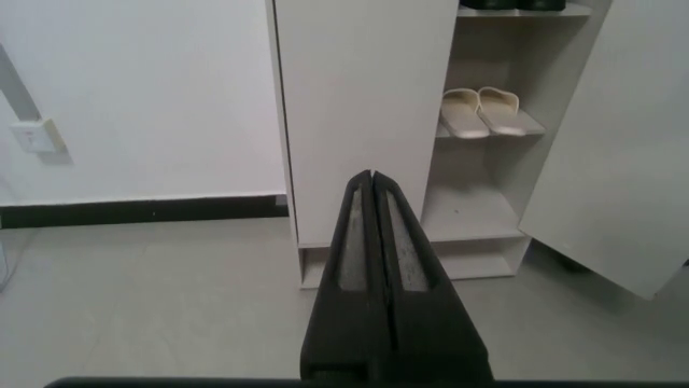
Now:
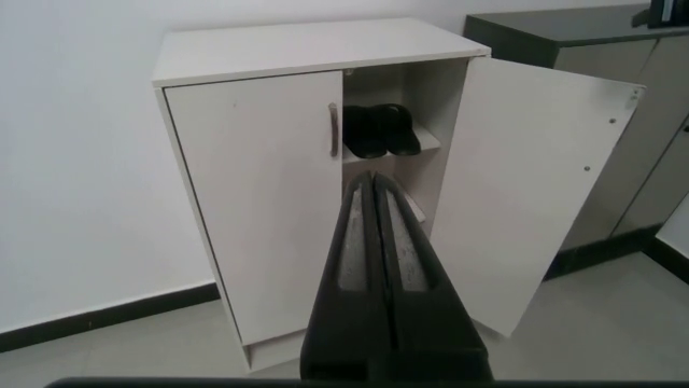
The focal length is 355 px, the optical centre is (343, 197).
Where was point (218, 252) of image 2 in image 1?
[294, 93]
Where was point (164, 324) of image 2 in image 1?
[223, 230]
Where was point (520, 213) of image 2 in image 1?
out of view
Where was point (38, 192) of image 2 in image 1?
[124, 44]
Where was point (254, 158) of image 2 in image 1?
out of view
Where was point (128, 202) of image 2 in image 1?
[207, 73]
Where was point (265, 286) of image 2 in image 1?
[340, 165]
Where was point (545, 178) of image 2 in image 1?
out of view
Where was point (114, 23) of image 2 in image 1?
out of view
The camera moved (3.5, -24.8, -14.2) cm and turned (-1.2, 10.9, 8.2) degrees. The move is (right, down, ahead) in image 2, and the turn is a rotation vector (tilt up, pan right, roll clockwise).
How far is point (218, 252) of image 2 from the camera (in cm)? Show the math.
Same point in image 1: (294, 93)
Lens distortion: small
With the camera's turn undone = (294, 93) rotated by (1.2, -10.9, -8.2) degrees = (206, 93)
Disparity in y = 93 - 252 = -159 px
Pixels from centre = 93 - 197 = -104 px
Depth = (focal length * move down - pixels from centre * move ahead) / disparity = (355 * (-24.8) - (-104) * (-14.2)) / (-159) = (-8804 - 1476.8) / (-159) = -10280.8 / (-159) = 64.7 cm
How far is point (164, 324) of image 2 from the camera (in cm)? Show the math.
Same point in image 1: (223, 230)
Lens distortion: small
With the camera's turn undone = (223, 230) rotated by (1.2, -10.9, -8.2) degrees = (148, 248)
Disparity in y = 248 - 324 = -76 px
Pixels from centre = 248 - 197 = 51 px
Depth = (focal length * move down - pixels from centre * move ahead) / disparity = (355 * (-24.8) - 51 * (-14.2)) / (-76) = (-8804 - (-724.2)) / (-76) = -8079.8 / (-76) = 106.3 cm
